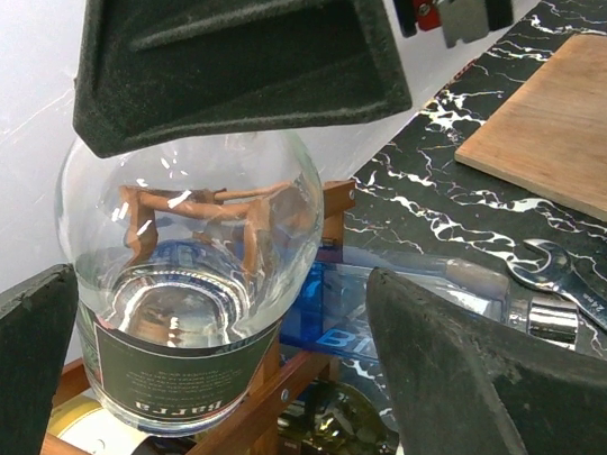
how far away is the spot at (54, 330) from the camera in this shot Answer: About 12.0 centimeters
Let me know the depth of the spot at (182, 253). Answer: About 14.0 centimeters
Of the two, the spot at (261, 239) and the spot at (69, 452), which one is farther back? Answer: The spot at (69, 452)
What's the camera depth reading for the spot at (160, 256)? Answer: About 13.9 centimeters
